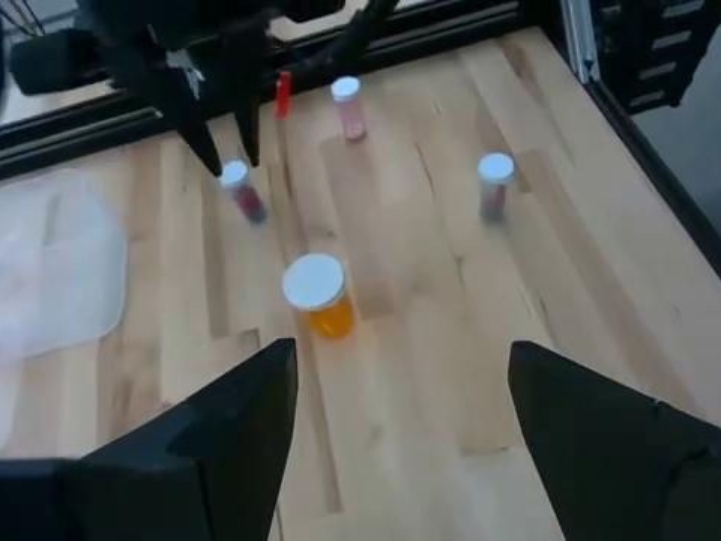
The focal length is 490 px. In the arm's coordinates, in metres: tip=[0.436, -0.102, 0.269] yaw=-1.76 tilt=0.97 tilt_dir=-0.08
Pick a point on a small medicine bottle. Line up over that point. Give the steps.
Small medicine bottle: at (316, 293)
Spot straight below the gripper: (438, 529)
Offset right in the picture ≈ -0.072 m
Offset up in the picture ≈ 0.140 m
Picture right, in the arm's axes = (cos(yaw), sin(yaw)) = (cos(-1.76), sin(-1.76)) = (-0.188, -0.982)
Picture up, in the arm's axes = (-sin(yaw), cos(yaw)) = (0.982, -0.188)
Move = offset right × picture right + offset up × picture up = -0.072 × (-0.188, -0.982) + 0.140 × (0.982, -0.188) = (0.151, 0.044) m
Target = tip + move = (0.436, -0.102) + (0.151, 0.044) = (0.587, -0.058) m
Distance to move = √(0.151² + 0.044²) = 0.157 m
Lined up before moving (within 0.02 m)? 0.157 ≥ 0.02, so no
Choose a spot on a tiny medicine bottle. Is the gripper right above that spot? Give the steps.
Tiny medicine bottle: at (235, 178)
Spot straight below the gripper: (438, 529)
Offset right in the picture ≈ -0.149 m
Offset up in the picture ≈ 0.265 m
Picture right, in the arm's axes = (cos(yaw), sin(yaw)) = (cos(-1.76), sin(-1.76)) = (-0.188, -0.982)
Picture up, in the arm's axes = (-sin(yaw), cos(yaw)) = (0.982, -0.188)
Move = offset right × picture right + offset up × picture up = -0.149 × (-0.188, -0.982) + 0.265 × (0.982, -0.188) = (0.288, 0.096) m
Target = tip + move = (0.436, -0.102) + (0.288, 0.096) = (0.724, -0.006) m
Distance to move = √(0.288² + 0.096²) = 0.304 m
Lined up (within 0.02 m)? 0.304 ≥ 0.02, so no
